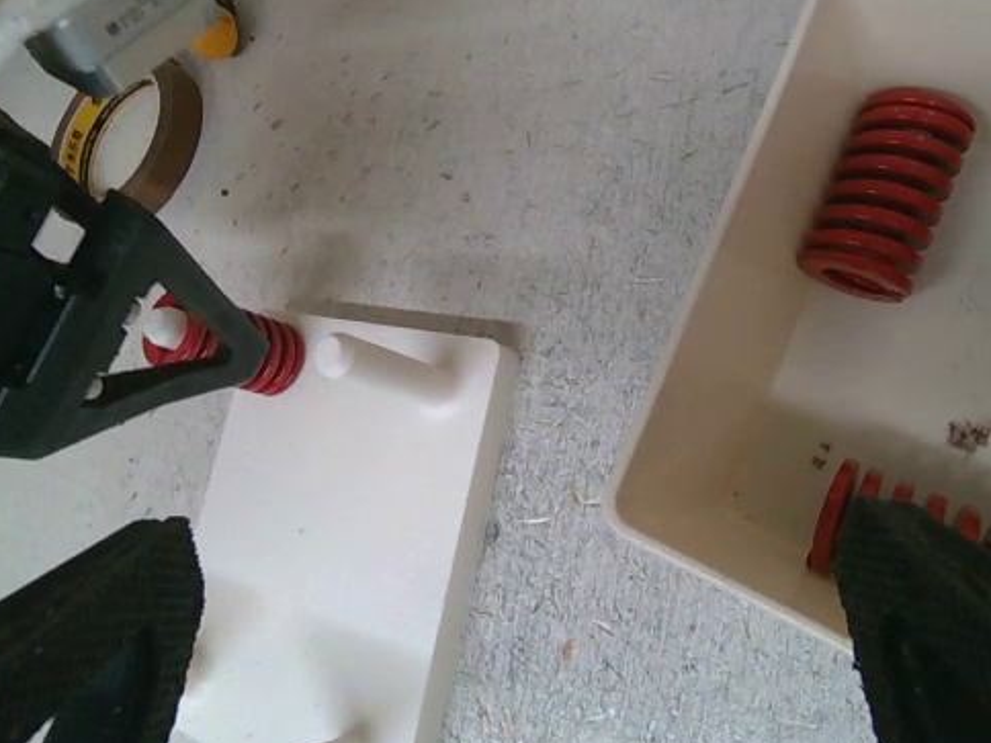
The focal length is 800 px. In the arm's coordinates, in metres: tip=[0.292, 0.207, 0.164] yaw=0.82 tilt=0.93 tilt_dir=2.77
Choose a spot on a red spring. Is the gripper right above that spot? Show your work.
Red spring: at (914, 134)
Where the gripper would land: (687, 564)
Gap right in the image ≈ 0.060 m
Gap up in the image ≈ 0.106 m
Image right, in the arm's axes = (cos(yaw), sin(yaw)) = (cos(0.82), sin(0.82)) = (0.682, 0.731)
Image up, in the arm's axes = (-sin(yaw), cos(yaw)) = (-0.731, 0.682)
Move = gap right · image right + gap up · image up = 0.060 · (0.682, 0.731) + 0.106 · (-0.731, 0.682) = (-0.037, 0.116) m
Goal = tip + move = (0.292, 0.207) + (-0.037, 0.116) = (0.255, 0.323) m
Length of the move = √((-0.037)² + 0.116²) = 0.122 m
Lined up (within 0.02 m)? 0.122 ≥ 0.02, so no
